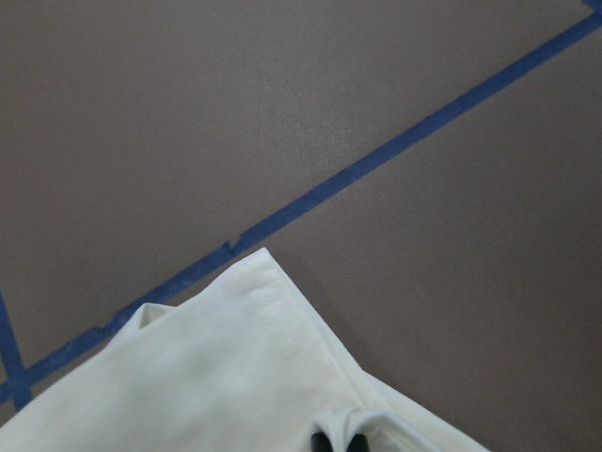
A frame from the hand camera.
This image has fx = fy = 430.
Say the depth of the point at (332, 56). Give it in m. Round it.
0.28 metres

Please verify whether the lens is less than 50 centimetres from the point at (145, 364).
Yes

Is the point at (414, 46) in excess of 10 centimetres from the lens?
Yes

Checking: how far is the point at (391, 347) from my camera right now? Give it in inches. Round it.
8 inches

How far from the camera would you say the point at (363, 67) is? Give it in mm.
272 millimetres

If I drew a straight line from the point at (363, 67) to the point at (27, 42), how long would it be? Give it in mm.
256 millimetres

